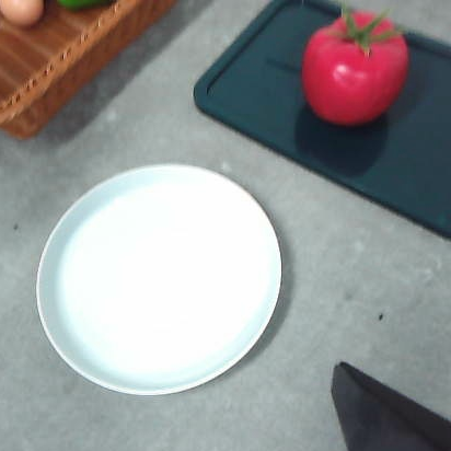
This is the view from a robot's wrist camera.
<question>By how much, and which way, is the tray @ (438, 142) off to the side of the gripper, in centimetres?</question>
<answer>Right by 22 cm</answer>
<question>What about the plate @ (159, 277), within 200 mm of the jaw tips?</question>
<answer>No</answer>
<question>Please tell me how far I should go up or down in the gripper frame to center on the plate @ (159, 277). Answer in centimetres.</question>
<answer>Down by 8 cm</answer>
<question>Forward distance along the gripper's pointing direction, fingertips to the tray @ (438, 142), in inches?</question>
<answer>Around 11 in</answer>
